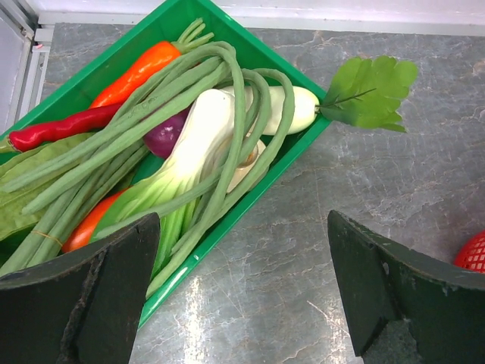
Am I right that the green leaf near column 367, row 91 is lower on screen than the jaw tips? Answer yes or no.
no
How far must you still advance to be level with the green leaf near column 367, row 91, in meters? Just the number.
0.166
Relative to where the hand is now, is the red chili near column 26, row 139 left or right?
left
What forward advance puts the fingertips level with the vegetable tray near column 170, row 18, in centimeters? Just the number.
31.0
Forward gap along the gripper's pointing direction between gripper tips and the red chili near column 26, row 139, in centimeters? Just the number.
14.5
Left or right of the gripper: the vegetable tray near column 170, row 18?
left
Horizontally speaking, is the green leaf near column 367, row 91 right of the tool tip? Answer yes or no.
yes
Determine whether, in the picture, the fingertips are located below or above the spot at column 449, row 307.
above
